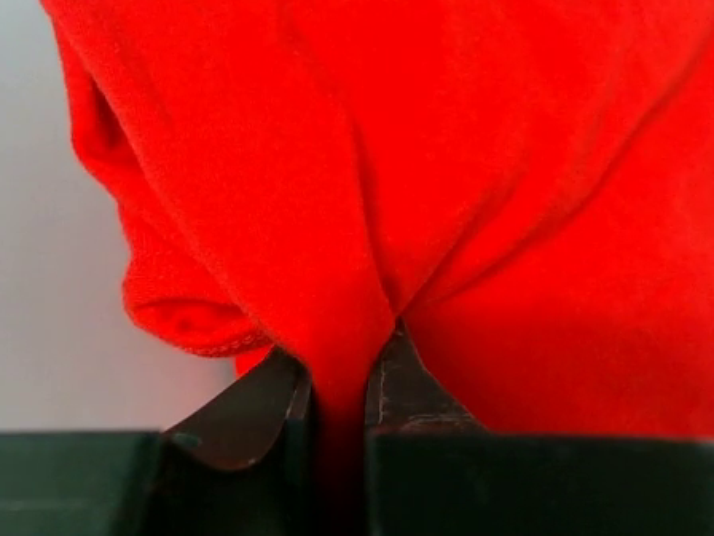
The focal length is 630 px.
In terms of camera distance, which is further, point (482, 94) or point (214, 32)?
point (482, 94)

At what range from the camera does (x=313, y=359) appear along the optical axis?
0.362ft

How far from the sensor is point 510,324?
0.166 m

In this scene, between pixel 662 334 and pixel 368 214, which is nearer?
pixel 368 214

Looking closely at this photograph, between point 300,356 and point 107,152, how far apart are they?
0.072 m

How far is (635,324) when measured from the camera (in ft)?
0.581

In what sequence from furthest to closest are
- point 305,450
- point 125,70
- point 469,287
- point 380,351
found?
point 469,287 → point 125,70 → point 380,351 → point 305,450

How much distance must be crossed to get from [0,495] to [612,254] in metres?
0.172

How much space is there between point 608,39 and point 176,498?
178mm

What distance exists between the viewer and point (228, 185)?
14.2 centimetres

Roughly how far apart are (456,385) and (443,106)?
0.236 feet

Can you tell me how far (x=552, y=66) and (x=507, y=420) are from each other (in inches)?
3.87

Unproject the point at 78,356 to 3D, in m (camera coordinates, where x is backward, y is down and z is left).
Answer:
(-0.247, 0.034, 0.108)

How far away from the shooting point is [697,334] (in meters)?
0.183

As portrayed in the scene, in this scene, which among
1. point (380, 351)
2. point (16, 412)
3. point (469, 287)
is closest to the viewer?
point (380, 351)

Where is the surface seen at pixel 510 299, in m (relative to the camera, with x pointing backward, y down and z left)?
(-0.167, 0.008, -0.041)

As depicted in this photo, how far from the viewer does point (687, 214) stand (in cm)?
18.5

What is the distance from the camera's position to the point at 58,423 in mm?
235

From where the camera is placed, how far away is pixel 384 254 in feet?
0.474

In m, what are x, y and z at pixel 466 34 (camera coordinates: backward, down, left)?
(-0.168, -0.064, -0.030)

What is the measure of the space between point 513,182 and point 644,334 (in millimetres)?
61

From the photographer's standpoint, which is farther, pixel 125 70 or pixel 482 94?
pixel 482 94

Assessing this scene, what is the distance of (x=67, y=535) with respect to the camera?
0.106ft
